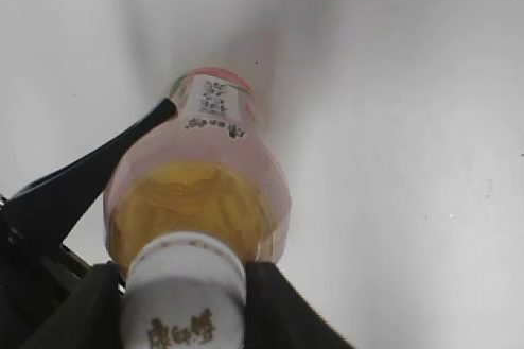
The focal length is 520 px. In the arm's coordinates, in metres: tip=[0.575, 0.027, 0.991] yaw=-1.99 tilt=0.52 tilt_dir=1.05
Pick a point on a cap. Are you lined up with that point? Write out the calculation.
Cap: pixel (184, 323)
Where the gripper would land: (184, 303)
Error right in the picture ≈ 0.005 m
Error up in the picture ≈ 0.002 m
Picture right, in the arm's axes = (cos(yaw), sin(yaw)) = (cos(-1.99), sin(-1.99)) = (-0.407, -0.913)
Picture up, in the arm's axes = (-sin(yaw), cos(yaw)) = (0.913, -0.407)
Move = error right × picture right + error up × picture up = 0.005 × (-0.407, -0.913) + 0.002 × (0.913, -0.407) = (0.000, -0.005) m
New position = tip + move = (0.575, 0.027) + (0.000, -0.005) = (0.575, 0.022) m
Length of the move = √(0.000² + (-0.005)²) = 0.005 m
Lined up (within 0.02 m)? 0.005 < 0.02, so yes
